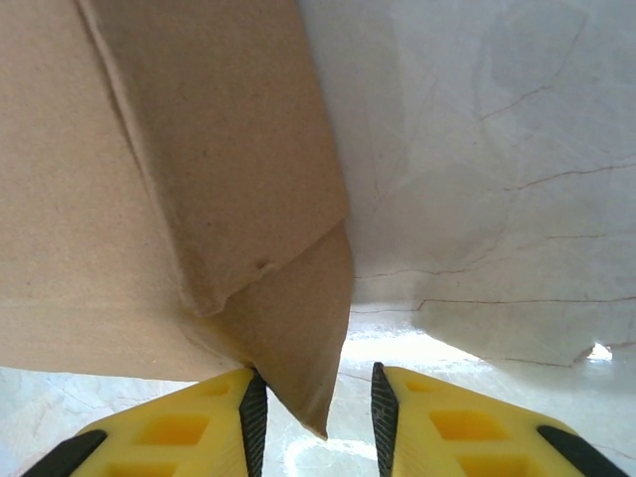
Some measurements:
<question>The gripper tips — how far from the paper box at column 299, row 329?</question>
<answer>That's about 1.8 centimeters.</answer>
